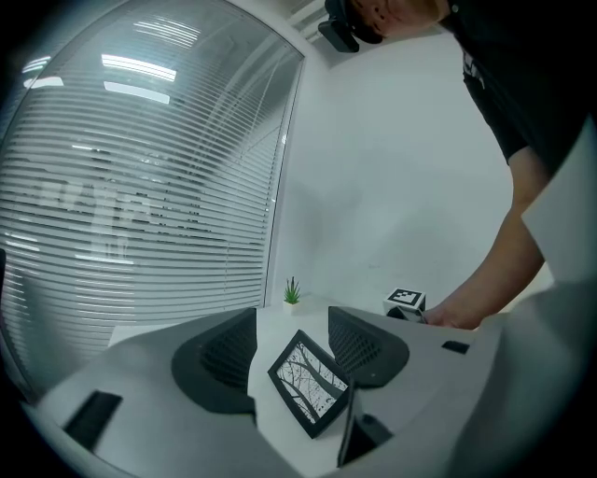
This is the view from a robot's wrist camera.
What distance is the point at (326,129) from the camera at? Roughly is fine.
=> Approximately 77 centimeters.
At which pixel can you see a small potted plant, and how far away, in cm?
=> (291,292), 52 centimeters
